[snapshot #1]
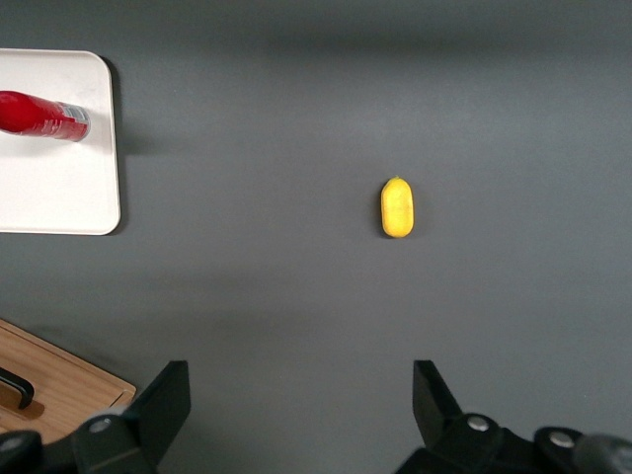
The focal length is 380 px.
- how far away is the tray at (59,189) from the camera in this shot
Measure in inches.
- Approx. 23 inches.
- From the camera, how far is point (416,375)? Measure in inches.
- Approx. 5 inches.
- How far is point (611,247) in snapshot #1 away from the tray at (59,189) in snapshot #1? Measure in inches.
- Approx. 34 inches.
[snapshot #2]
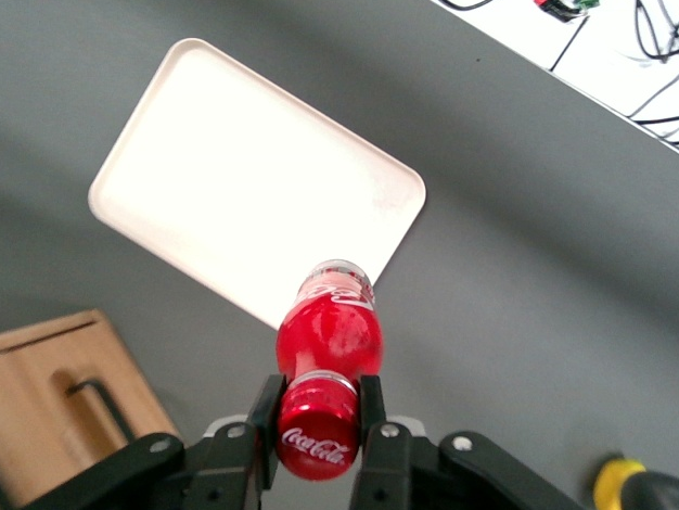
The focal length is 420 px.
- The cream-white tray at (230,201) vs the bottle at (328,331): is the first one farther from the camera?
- Yes.
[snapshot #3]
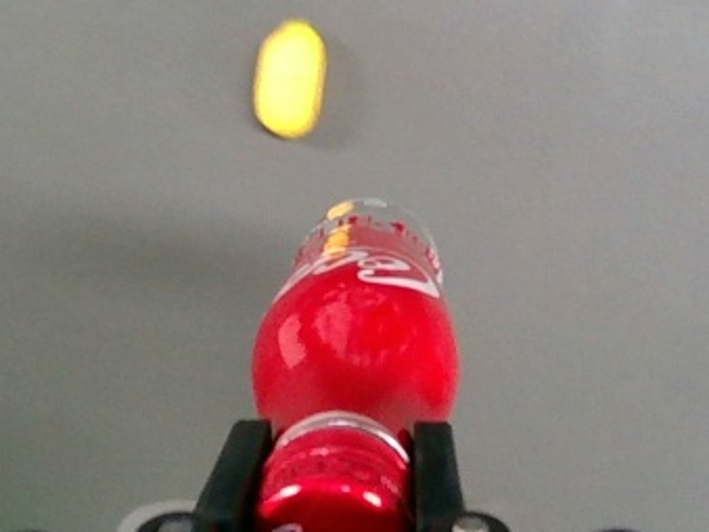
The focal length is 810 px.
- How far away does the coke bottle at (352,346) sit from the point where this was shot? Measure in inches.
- Approx. 6 inches.
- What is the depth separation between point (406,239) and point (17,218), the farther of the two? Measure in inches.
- Approx. 18 inches.
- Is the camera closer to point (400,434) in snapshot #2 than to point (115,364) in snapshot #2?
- Yes.
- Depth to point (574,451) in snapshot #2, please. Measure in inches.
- Approx. 22 inches.
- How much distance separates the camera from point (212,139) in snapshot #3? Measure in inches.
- Approx. 26 inches.
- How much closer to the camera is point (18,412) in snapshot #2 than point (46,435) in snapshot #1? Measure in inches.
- 7 inches.
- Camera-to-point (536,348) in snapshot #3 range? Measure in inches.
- Approx. 27 inches.
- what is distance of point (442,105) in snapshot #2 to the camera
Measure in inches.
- Approx. 21 inches.
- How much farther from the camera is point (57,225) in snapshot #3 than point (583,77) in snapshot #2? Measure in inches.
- 5 inches.
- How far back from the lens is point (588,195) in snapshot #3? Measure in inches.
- Approx. 25 inches.
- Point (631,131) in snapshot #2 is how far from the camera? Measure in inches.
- Approx. 21 inches.
